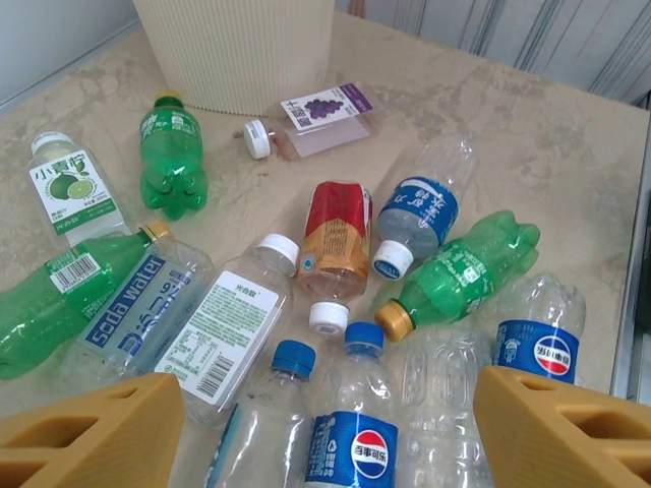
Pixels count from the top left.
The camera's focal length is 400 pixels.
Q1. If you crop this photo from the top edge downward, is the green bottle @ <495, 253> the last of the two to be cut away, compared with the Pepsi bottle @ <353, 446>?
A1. No

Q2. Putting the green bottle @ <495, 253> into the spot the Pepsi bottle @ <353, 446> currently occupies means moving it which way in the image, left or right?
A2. Left

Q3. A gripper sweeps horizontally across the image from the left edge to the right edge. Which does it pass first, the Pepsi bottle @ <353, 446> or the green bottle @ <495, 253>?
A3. The Pepsi bottle

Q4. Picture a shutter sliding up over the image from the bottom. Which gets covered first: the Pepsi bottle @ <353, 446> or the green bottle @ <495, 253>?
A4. The Pepsi bottle

